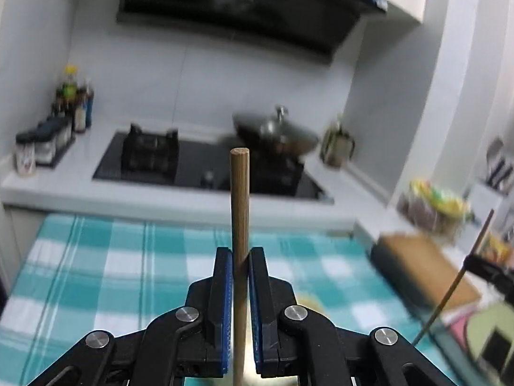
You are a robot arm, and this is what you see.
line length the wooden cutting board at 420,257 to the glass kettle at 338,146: 28 inches.
